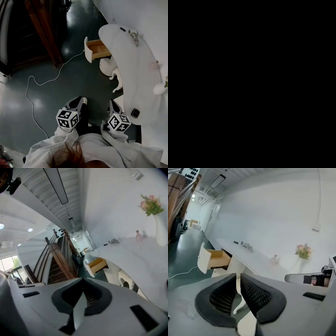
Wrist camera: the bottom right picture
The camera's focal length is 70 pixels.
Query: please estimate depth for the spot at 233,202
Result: about 172.6 centimeters
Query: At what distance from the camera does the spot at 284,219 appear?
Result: about 91.3 centimeters
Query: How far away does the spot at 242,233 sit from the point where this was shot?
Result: about 137.5 centimeters
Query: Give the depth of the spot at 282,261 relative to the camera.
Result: about 91.0 centimeters
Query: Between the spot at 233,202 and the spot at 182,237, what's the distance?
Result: about 216.7 centimeters
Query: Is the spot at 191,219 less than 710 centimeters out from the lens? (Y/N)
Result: Y
